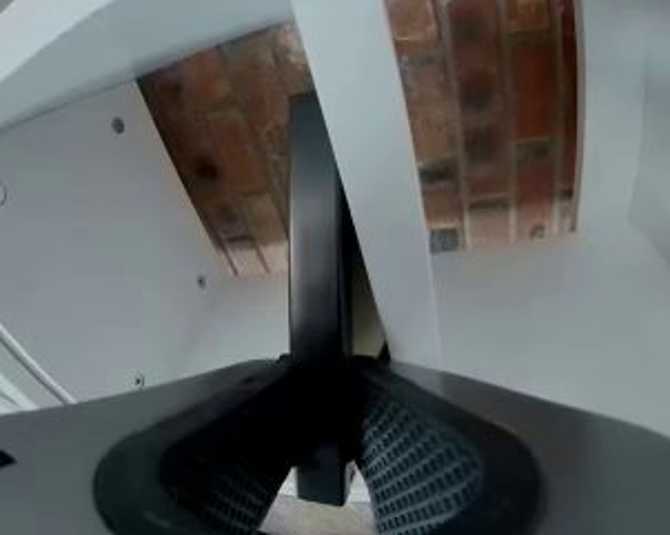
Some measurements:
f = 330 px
The z-distance from the camera to pixel (36,263) is 18.0 cm.
Comparing pixel (531,360) with pixel (478,174), the nearer to the camera is pixel (531,360).
Pixel (553,289) has a depth from the camera of 27.1 cm.
The camera is separated from pixel (87,291) by 22.1 cm.
From the look of it, pixel (626,289) is 24.1 cm from the camera.
The distance from the camera to pixel (185,236) is 33.7 cm.
Going straight from pixel (626,289) to pixel (87,291) covers 43.2 cm.
A string stretched from pixel (553,289) to pixel (36,263) would measure 39.9 cm.
